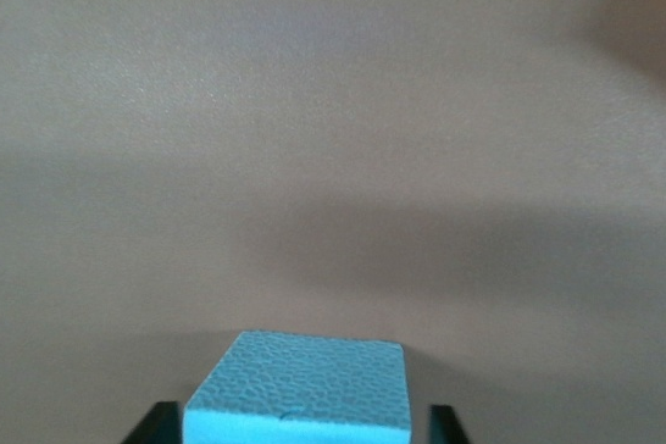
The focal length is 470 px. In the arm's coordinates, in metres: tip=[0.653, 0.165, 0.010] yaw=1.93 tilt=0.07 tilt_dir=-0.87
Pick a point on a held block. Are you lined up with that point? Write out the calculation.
Held block: at (298, 442)
Where the gripper would land: (308, 418)
Gap right in the image ≈ 0.003 m
Gap up in the image ≈ 0.017 m (as if seen from straight overhead; perspective puts the point's pixel below the landing spot)
Image right, in the arm's axes = (cos(yaw), sin(yaw)) = (cos(1.93), sin(1.93)) = (-0.352, 0.936)
Image up, in the arm's axes = (-sin(yaw), cos(yaw)) = (-0.936, -0.352)
Move = gap right × image right + gap up × image up = 0.003 × (-0.352, 0.936) + 0.017 × (-0.936, -0.352) = (-0.017, -0.003) m
New position = tip + move = (0.653, 0.165) + (-0.017, -0.003) = (0.636, 0.162) m
Length of the move = √((-0.017)² + (-0.003)²) = 0.017 m
Lined up (within 0.02 m)? 0.017 < 0.02, so yes
